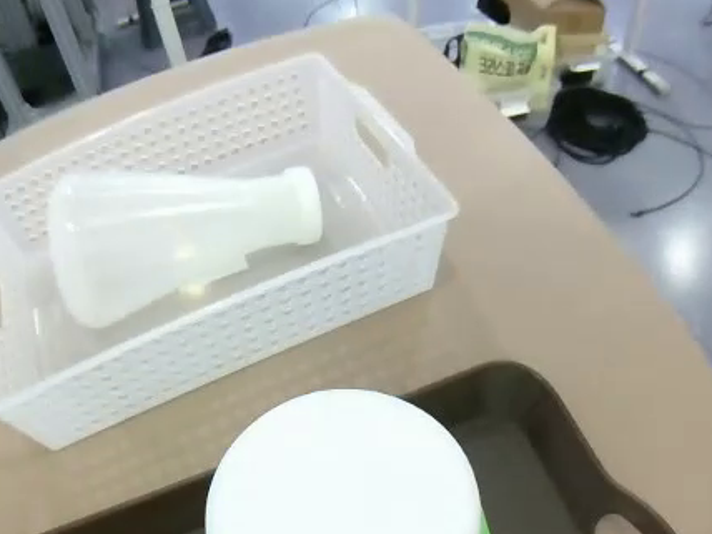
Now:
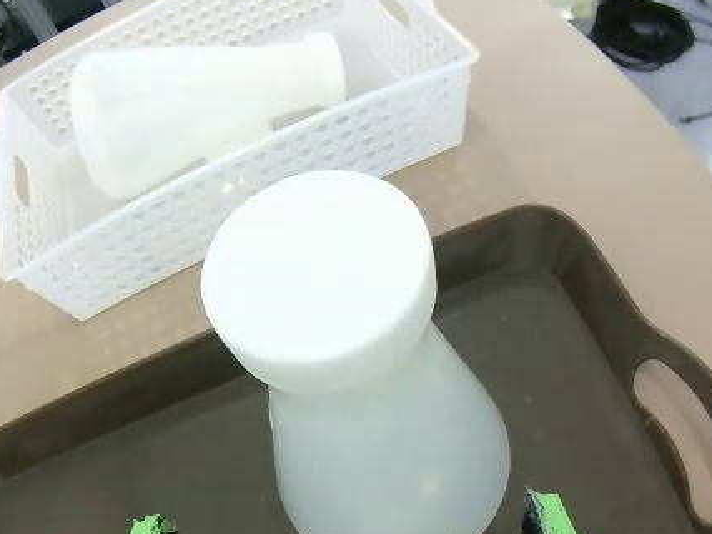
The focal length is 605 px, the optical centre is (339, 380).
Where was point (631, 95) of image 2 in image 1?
[598, 233]
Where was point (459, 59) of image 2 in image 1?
[438, 211]
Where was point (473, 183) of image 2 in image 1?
[444, 329]
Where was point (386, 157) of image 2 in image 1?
[360, 303]
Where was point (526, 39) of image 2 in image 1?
[497, 171]
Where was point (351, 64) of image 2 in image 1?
[325, 193]
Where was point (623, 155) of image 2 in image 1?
[589, 299]
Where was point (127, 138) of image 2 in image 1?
[104, 270]
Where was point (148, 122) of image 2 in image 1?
[126, 255]
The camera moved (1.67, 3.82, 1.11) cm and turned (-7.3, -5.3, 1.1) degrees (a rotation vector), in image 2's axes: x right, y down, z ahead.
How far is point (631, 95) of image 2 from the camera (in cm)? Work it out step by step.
In image 1: (598, 233)
Lens distortion: too large to triangulate
Depth ≈ 34.9 cm
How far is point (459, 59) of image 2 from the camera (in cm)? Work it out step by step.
In image 1: (438, 211)
Lens distortion: too large to triangulate
Depth ≈ 29.6 cm
